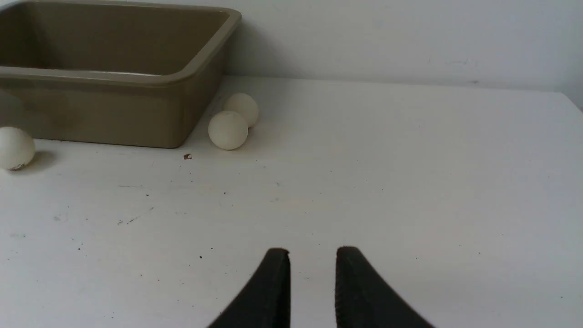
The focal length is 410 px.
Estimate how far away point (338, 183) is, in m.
0.391
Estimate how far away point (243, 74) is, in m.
0.592
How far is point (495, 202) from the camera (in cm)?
37.2
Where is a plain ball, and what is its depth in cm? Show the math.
Position in the image: (227, 124)
Opposite edges: (214, 116), (242, 144)
Size in pixels = sqrt((242 - 214)^2 + (144 - 116)^2) = 40 px
Real size: about 3.9 cm
Distance from the camera = focal length * real size / size in pixels = 410 * 3.9 / 40 = 40.0 cm
